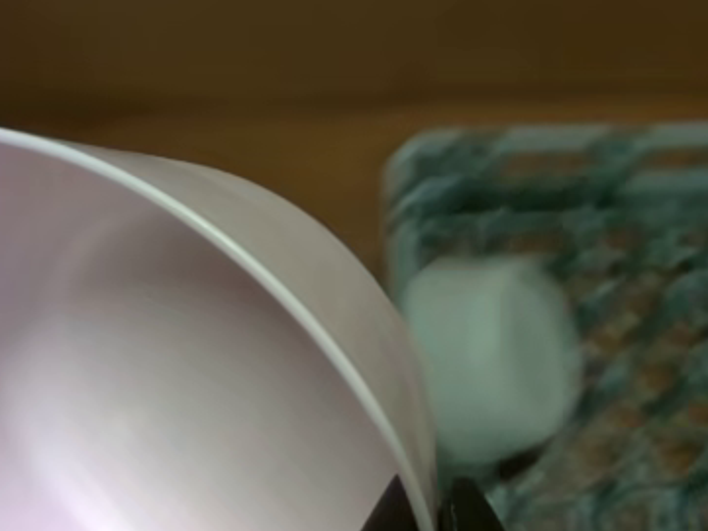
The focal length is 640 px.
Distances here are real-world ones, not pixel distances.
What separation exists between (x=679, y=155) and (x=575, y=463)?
0.713ft

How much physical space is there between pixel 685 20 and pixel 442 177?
0.249m

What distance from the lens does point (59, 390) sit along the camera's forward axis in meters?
0.155

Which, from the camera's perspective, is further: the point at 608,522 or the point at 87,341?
the point at 608,522

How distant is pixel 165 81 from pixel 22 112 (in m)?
0.135

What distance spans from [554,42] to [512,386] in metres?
0.325

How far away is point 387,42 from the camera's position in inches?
19.89

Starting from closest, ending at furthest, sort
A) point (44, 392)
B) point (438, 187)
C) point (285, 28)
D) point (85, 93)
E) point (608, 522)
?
1. point (44, 392)
2. point (608, 522)
3. point (438, 187)
4. point (285, 28)
5. point (85, 93)

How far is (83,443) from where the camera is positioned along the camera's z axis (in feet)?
0.509

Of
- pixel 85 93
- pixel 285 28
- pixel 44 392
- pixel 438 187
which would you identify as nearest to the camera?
pixel 44 392

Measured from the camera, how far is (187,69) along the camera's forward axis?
0.535m

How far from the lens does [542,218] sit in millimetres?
460

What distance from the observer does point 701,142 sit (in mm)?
401

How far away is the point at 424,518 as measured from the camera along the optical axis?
7.8cm

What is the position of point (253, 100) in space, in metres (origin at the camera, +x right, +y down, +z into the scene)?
(-0.084, -0.142, 0.564)

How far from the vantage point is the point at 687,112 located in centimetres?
52.1

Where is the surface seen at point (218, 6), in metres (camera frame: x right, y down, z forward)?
(-0.097, -0.188, 0.480)

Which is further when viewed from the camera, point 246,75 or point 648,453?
point 246,75

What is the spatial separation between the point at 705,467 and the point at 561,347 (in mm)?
127

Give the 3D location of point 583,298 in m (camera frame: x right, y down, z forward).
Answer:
(0.161, 0.023, 0.430)

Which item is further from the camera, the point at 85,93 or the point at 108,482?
the point at 85,93

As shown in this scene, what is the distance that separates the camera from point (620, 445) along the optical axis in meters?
0.382

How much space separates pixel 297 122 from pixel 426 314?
29.2 cm
